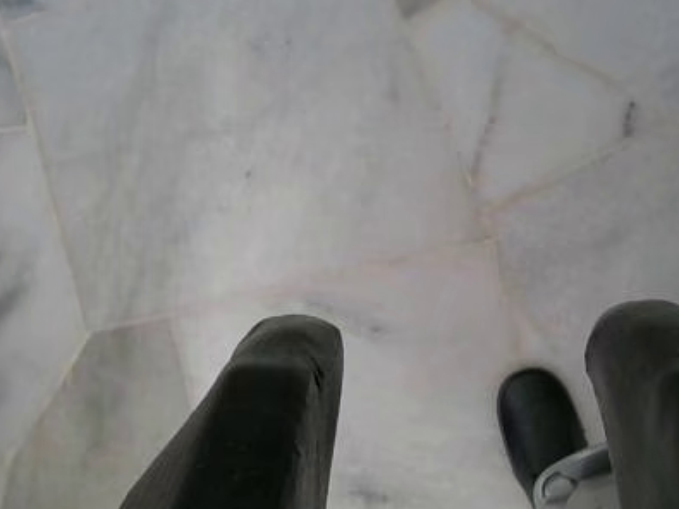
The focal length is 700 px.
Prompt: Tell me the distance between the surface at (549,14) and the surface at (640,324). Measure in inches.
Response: Around 24.2 inches.

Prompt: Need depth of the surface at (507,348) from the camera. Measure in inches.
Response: Roughly 24.8 inches.

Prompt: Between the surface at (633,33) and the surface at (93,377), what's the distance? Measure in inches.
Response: roughly 23.9 inches

